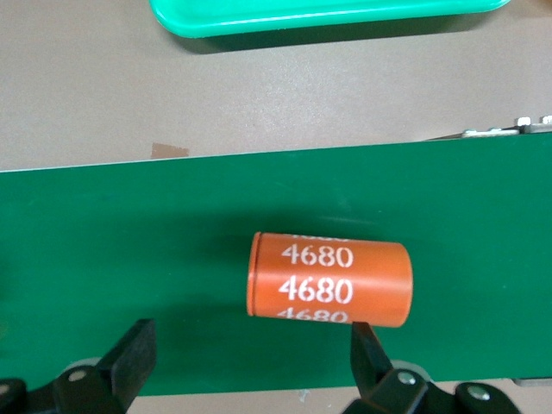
<question>If someone looks at this photo as it is, which side, right or left, should they search for the green tray at (186, 17)?</question>
<answer>left</answer>
<question>If the goal is to get the green tray at (186, 17) farther from the photo's vertical midline, should I tap its left or right side?</question>
<answer>right</answer>
